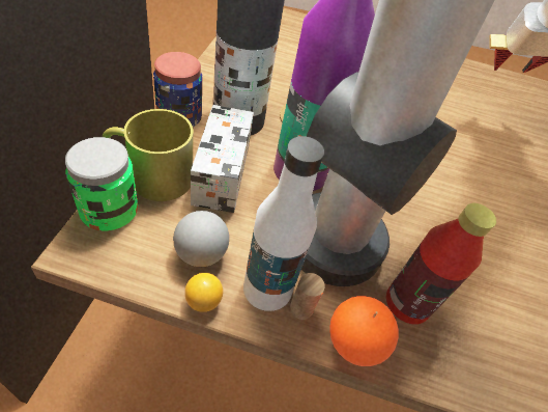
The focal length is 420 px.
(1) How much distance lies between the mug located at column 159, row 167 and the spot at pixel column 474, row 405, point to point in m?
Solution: ~0.451 m
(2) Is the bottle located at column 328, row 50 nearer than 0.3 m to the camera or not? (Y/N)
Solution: N
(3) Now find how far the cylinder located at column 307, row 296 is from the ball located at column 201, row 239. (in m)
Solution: ~0.133 m
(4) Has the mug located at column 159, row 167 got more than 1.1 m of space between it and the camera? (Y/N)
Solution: N
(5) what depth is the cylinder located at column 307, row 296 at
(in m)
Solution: ~0.457 m
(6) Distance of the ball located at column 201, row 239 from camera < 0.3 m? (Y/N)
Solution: N
